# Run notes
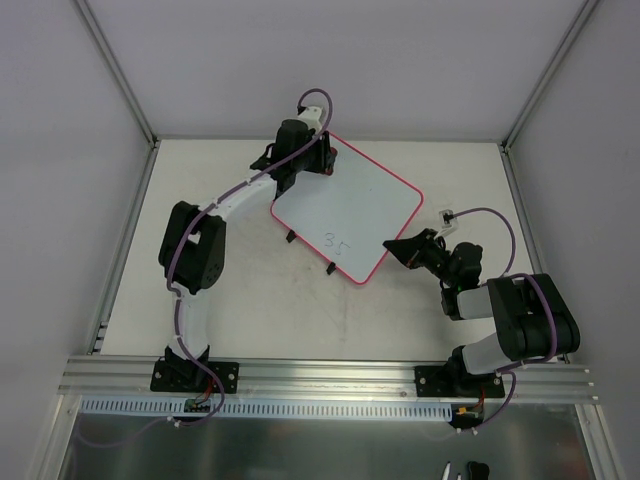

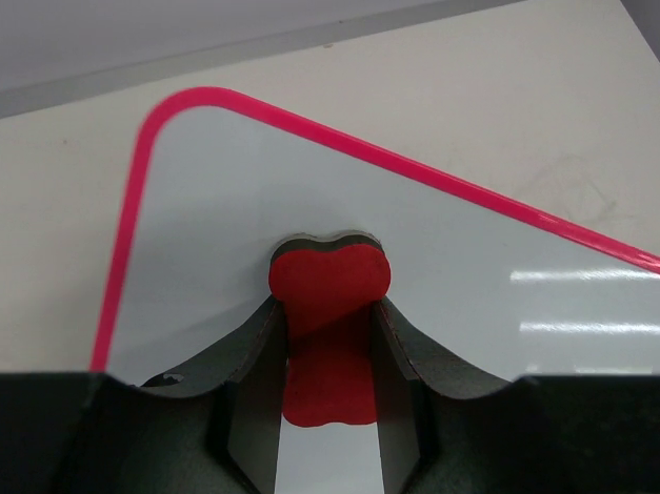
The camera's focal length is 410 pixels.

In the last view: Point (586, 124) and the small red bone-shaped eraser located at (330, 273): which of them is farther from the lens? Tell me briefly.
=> That's point (586, 124).
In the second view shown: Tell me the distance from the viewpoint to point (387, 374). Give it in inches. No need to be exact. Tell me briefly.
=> Its depth is about 4 inches.
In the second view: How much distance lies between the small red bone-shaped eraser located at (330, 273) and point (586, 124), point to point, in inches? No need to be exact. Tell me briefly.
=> Roughly 17 inches in a straight line.
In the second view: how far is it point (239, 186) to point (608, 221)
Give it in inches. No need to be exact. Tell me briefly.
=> Looks like 16 inches.
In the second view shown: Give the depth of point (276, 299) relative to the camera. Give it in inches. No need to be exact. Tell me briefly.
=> I'd estimate 5 inches.
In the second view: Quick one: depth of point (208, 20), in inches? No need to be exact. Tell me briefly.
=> Looks like 13 inches.
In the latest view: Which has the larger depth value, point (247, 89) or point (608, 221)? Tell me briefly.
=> Farther: point (608, 221)
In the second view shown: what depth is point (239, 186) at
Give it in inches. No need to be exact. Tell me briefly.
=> Somewhere near 5 inches.
